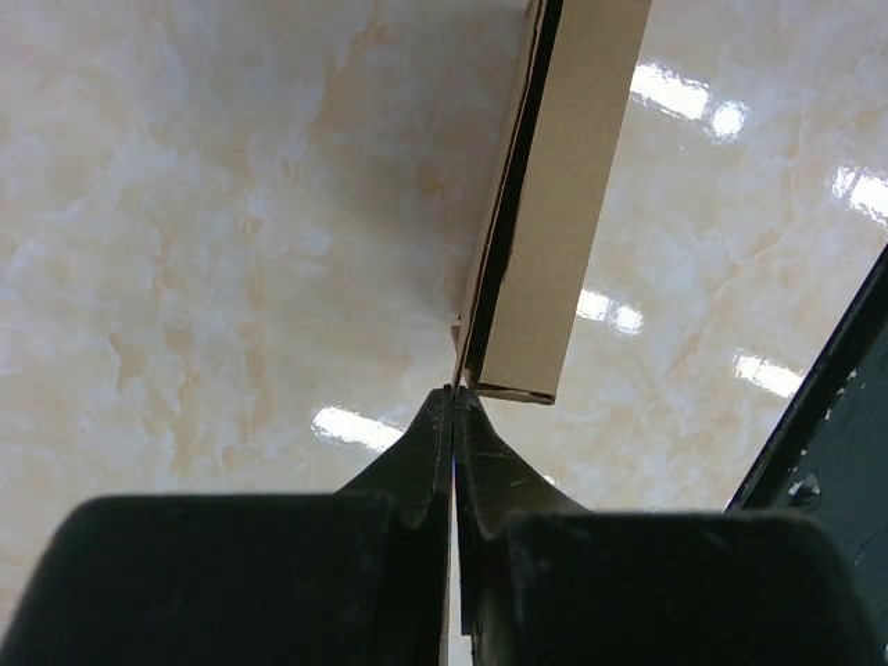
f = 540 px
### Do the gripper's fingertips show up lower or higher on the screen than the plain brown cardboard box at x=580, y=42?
In the photo, the gripper's fingertips appear lower than the plain brown cardboard box at x=580, y=42.

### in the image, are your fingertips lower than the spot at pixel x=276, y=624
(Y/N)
N.

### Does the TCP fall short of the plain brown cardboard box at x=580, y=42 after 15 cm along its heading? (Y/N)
N.

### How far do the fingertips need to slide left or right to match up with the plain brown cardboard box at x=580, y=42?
About 3.1 cm to the right, I think.

